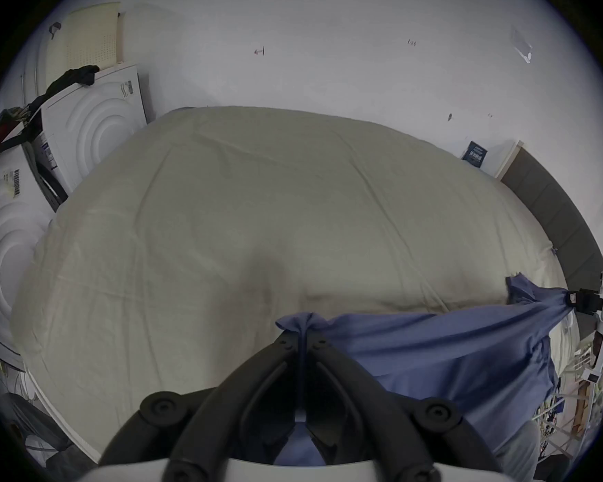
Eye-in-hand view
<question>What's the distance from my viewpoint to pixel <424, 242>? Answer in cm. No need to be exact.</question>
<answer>29</answer>
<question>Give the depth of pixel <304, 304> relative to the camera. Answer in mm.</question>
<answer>209</answer>
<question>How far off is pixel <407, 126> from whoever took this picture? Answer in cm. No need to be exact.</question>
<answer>79</answer>
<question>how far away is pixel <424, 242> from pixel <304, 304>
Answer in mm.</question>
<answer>238</answer>
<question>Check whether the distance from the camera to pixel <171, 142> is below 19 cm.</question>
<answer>No.</answer>
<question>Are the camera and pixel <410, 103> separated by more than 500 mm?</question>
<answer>Yes.</answer>
